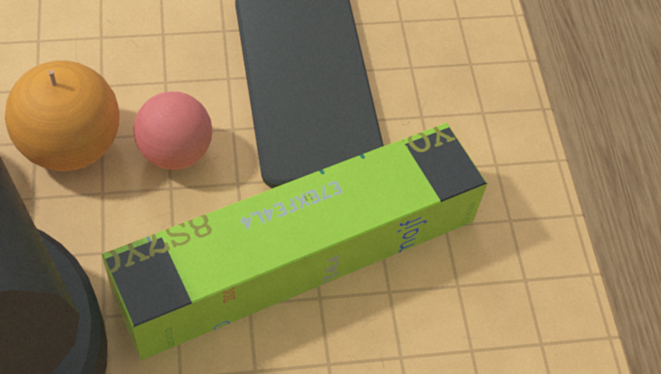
### Between the spot at pixel (281, 92) and the box at (291, 238), which is at greater depth? Reply in plain English.
Between the spot at pixel (281, 92) and the box at (291, 238), the one lying at greater depth is the spot at pixel (281, 92).

### the depth at the spot at pixel (544, 309)? Reply in plain English.
The distance from the camera to the spot at pixel (544, 309) is 531 millimetres.

### Checking: how far is the ball at (172, 130) from my camera right now? Reply in plain English.
In this image, the depth of the ball at (172, 130) is roughly 529 millimetres.

